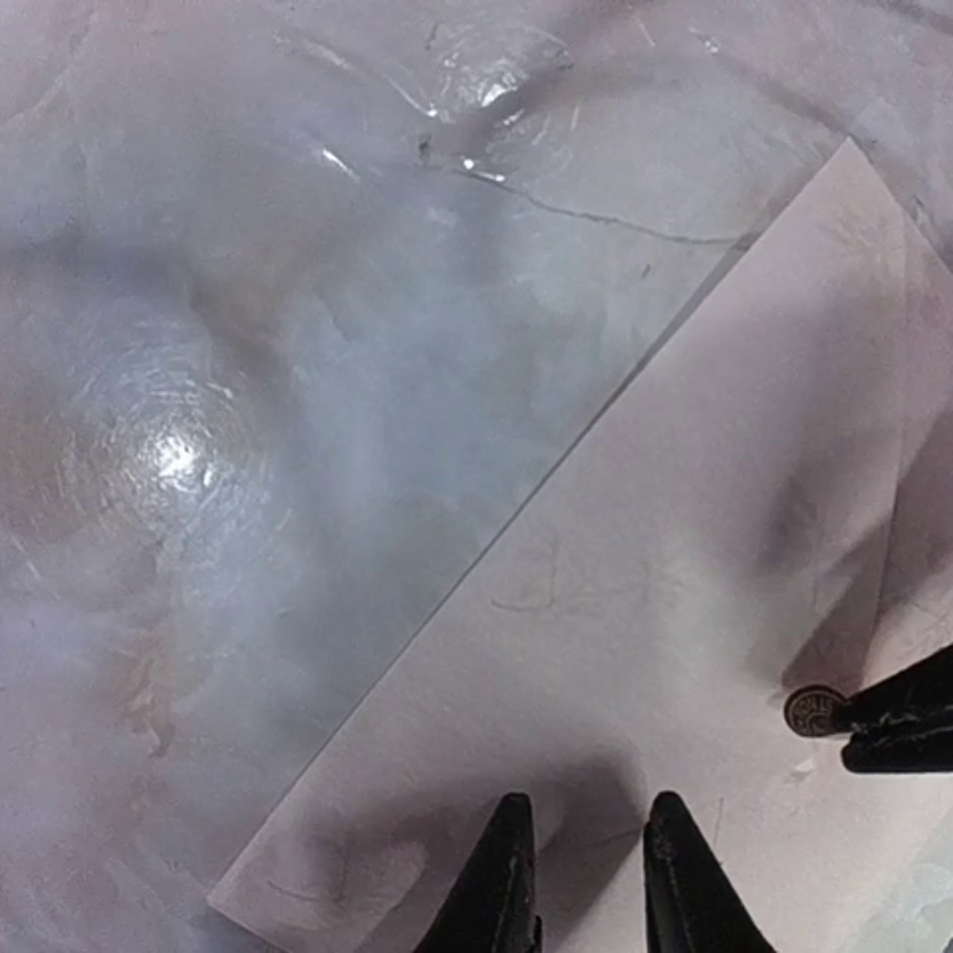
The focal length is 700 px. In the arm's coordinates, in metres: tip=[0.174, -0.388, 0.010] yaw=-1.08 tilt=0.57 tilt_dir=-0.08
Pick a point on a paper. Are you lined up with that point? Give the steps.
Paper: pixel (828, 461)
Where the gripper would land: (576, 812)
Gap right in the picture: about 0.045 m
Gap up in the picture: about 0.053 m
Picture right, in the arm's axes = (cos(yaw), sin(yaw)) = (cos(-1.08), sin(-1.08)) = (0.471, -0.882)
Picture up, in the arm's axes = (-sin(yaw), cos(yaw)) = (0.882, 0.471)
Move = gap right * picture right + gap up * picture up = 0.045 * (0.471, -0.882) + 0.053 * (0.882, 0.471) = (0.068, -0.015) m
New position = tip + move = (0.174, -0.388) + (0.068, -0.015) = (0.242, -0.403) m
Distance to move = sqrt(0.068^2 + (-0.015)^2) = 0.070 m
Lined up (within 0.02 m)? 0.070 >= 0.02, so no
